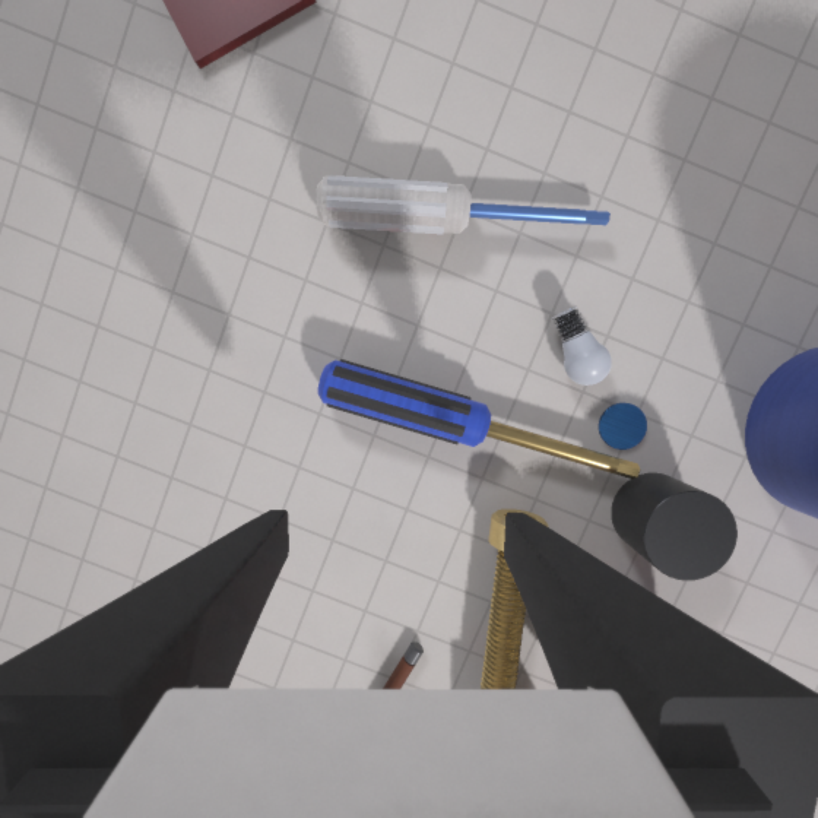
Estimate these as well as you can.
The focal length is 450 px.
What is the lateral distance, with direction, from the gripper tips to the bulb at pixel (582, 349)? right 7.7 centimetres
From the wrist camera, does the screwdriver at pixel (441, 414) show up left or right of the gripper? right
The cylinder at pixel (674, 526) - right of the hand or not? yes
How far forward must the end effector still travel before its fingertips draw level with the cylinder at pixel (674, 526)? 2.2 centimetres
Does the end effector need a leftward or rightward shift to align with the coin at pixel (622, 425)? right
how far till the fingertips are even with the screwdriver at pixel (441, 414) 3.8 centimetres
